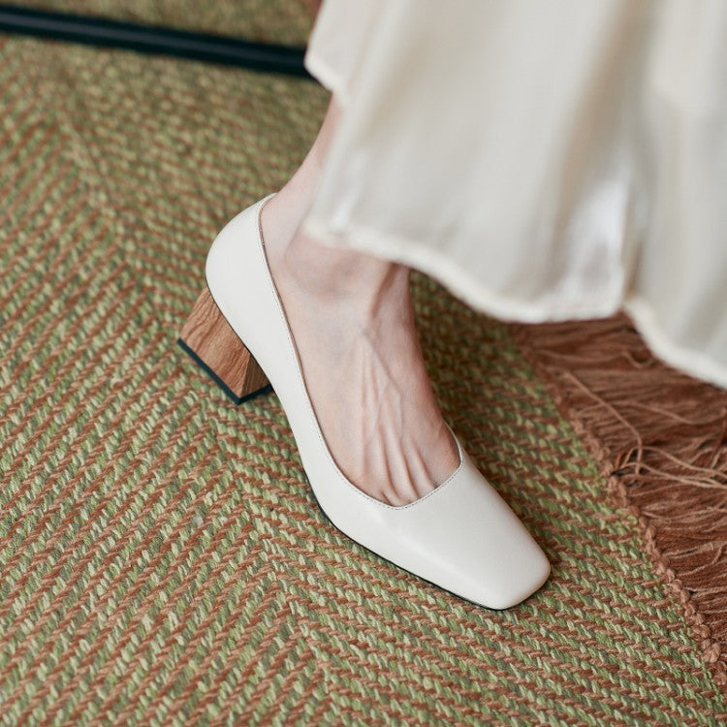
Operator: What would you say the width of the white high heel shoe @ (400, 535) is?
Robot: Approximately 2.8 inches.
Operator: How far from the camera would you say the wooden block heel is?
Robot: Approximately 27.5 inches.
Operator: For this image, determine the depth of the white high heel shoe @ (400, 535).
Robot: Around 25.2 inches.
